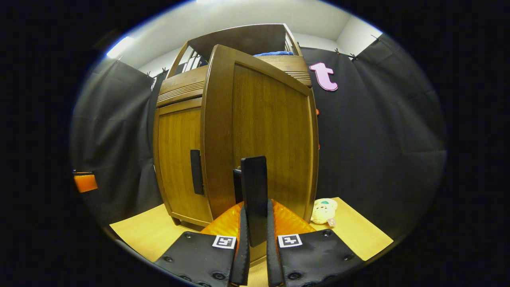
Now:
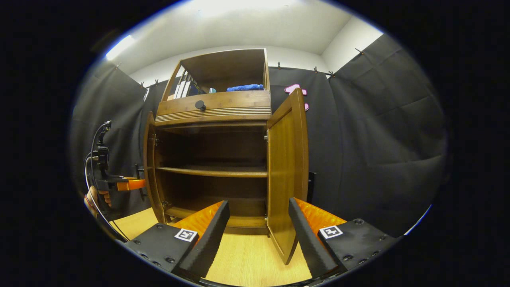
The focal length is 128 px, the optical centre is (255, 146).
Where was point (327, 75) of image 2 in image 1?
[350, 58]
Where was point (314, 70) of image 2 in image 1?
[335, 52]
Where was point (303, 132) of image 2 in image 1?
moved
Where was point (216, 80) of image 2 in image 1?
hidden
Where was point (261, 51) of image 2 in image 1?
[281, 25]
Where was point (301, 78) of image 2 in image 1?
[324, 59]
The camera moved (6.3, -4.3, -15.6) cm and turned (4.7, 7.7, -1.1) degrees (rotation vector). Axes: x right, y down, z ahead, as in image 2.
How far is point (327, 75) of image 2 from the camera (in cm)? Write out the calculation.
In image 1: (350, 58)
Lens distortion: too large to triangulate
Depth by eye ≈ 106.2 cm
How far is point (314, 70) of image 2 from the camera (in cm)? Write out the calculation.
In image 1: (335, 52)
Lens distortion: too large to triangulate
Depth by eye ≈ 107.2 cm
